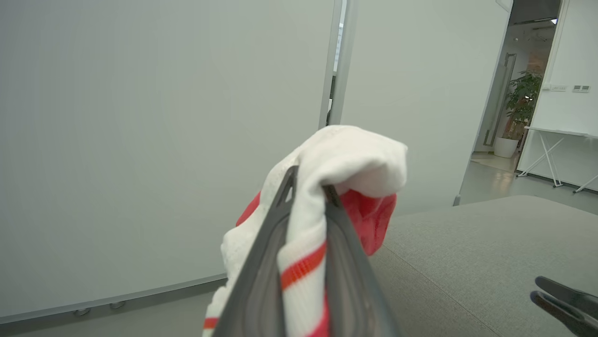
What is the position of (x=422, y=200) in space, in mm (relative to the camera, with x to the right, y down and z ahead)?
(615, 198, 1145)

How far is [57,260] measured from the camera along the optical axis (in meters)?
0.506

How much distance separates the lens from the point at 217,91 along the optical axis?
58.3cm

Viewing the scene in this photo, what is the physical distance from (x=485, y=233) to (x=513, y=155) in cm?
502.2

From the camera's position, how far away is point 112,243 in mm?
555

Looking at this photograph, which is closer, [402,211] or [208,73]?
[208,73]

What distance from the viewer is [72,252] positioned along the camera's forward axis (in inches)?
20.39

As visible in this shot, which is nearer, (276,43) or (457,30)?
(276,43)

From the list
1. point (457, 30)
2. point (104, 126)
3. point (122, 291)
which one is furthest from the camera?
point (457, 30)

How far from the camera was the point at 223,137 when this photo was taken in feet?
2.029

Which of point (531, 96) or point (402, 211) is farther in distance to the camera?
point (531, 96)

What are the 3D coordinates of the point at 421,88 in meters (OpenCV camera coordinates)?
(0.496, -0.296, 0.929)

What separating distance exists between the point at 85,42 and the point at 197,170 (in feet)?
1.160

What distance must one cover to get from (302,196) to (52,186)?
672mm

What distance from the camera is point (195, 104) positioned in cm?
56.6

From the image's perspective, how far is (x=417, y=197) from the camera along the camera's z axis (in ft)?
3.660

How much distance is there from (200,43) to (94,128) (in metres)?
0.303

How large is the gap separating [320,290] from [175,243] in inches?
27.55

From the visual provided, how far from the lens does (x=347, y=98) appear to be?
77.9 cm

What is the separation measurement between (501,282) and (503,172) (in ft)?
13.634

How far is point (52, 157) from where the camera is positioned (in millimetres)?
457

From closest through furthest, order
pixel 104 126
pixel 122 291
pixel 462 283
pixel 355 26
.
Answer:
pixel 462 283
pixel 104 126
pixel 122 291
pixel 355 26

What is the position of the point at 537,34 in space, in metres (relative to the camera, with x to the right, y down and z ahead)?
(4.028, -2.150, 3.641)
